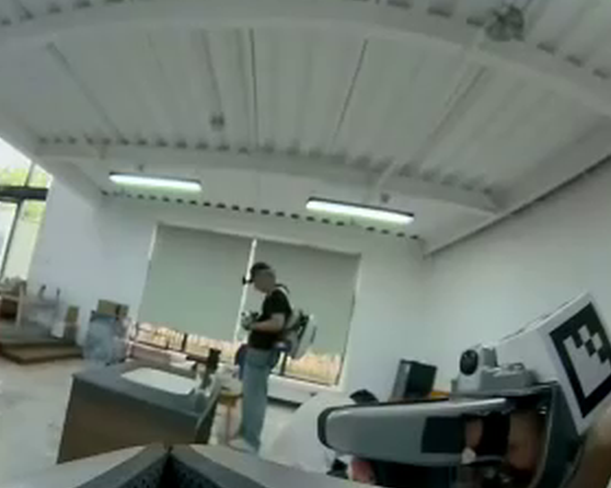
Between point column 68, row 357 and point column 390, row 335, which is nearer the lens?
point column 68, row 357

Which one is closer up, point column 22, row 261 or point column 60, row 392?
point column 60, row 392

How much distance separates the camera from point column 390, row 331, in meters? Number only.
5.60

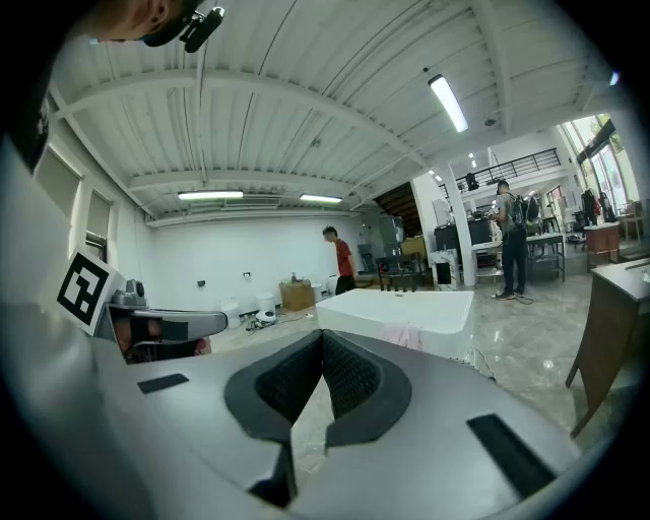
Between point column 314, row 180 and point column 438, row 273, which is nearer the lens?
point column 438, row 273

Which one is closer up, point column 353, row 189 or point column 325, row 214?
point column 353, row 189

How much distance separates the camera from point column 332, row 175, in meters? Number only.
3.25

